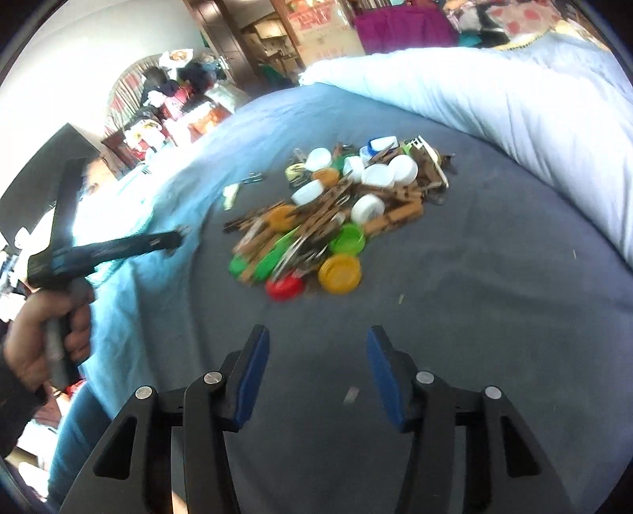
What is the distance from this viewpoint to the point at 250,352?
87 mm

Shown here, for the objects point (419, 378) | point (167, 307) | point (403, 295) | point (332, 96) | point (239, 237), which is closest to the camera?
point (419, 378)

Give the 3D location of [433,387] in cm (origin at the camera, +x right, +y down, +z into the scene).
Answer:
(3.7, 3.8, 6.4)

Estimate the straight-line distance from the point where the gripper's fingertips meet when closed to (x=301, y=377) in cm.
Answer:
4.0

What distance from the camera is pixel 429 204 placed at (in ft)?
0.680

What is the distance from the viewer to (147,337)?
208 millimetres

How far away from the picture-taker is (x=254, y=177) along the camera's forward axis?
35.7cm

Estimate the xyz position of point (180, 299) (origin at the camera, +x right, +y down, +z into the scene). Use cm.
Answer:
(-14.5, 3.4, 23.3)

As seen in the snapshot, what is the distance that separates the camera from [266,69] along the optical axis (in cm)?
246.0

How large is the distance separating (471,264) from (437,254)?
29 millimetres

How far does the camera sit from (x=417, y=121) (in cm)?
33.9

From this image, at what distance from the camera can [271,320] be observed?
18.5cm

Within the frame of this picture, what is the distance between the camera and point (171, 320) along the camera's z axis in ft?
0.709

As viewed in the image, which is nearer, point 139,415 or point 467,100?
point 139,415

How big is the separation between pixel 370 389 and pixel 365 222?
13.6cm

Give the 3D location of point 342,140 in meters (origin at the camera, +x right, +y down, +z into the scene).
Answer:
(0.044, -0.212, 0.362)

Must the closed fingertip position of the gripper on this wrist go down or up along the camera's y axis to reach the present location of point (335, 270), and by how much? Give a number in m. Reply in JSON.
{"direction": "up", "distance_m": 0.035}

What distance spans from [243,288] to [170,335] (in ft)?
0.300

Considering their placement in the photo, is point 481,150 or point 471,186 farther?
point 481,150

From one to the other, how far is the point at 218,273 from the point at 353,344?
0.163 metres

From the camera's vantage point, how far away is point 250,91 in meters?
1.978

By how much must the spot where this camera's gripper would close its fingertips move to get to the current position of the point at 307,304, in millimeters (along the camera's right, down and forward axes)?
(-7, -9, 54)

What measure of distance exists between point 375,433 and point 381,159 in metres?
0.256

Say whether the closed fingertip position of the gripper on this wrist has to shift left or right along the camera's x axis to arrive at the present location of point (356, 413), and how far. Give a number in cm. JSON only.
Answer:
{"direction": "right", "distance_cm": 2.2}

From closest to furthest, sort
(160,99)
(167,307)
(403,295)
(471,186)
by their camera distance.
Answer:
(403,295)
(471,186)
(167,307)
(160,99)

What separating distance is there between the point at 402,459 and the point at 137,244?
0.821ft
